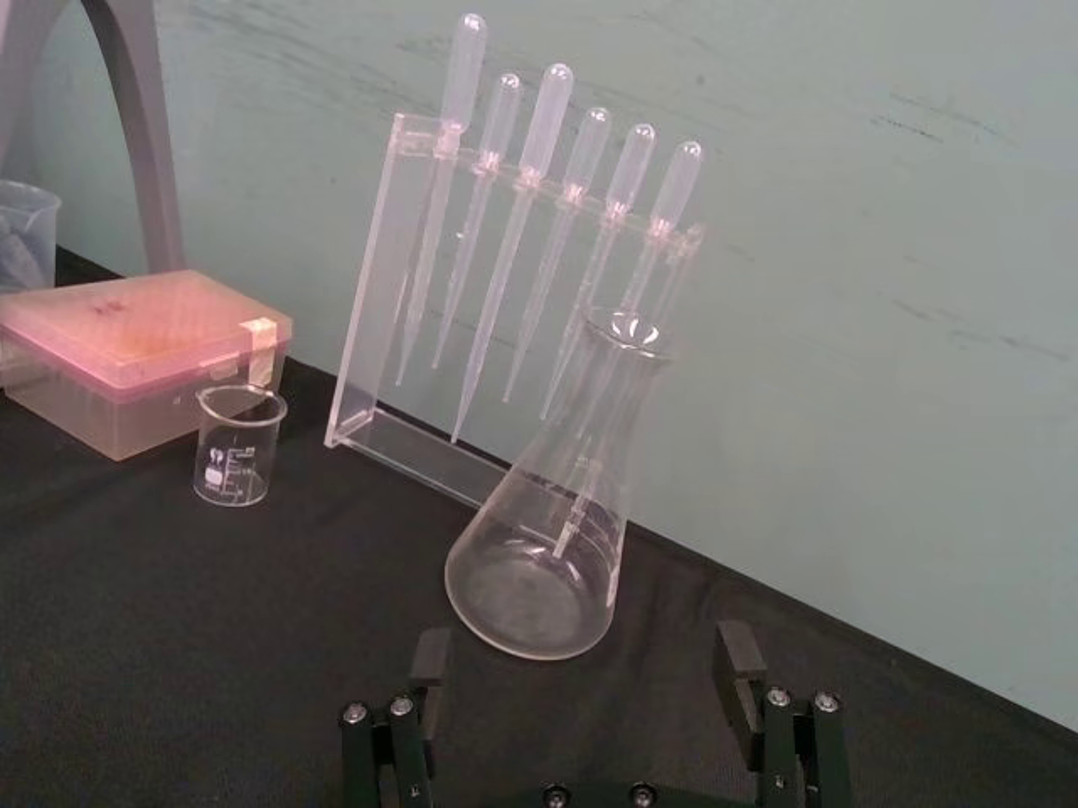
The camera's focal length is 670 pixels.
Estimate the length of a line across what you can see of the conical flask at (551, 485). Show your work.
True size ≈ 15.8 cm
Edges: (515, 653), (590, 309)
Size in the image = √((590 - 515)² + (653 - 309)²) = 352 px
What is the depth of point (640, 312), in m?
0.346
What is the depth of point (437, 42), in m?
0.624
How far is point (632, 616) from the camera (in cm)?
34.8
